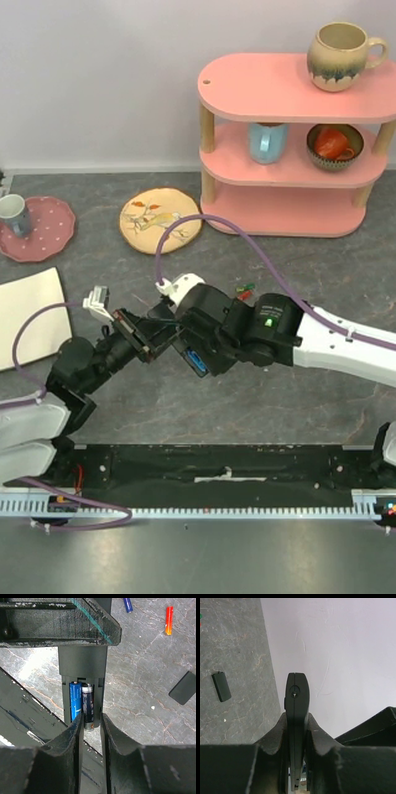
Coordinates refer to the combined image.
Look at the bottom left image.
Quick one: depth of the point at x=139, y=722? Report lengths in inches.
12.8
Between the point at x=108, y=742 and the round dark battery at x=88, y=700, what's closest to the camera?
point at x=108, y=742
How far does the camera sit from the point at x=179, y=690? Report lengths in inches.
11.8
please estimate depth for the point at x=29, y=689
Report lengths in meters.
0.307
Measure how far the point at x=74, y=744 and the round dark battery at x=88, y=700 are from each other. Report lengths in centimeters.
5.9
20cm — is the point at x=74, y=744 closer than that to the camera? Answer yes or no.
yes
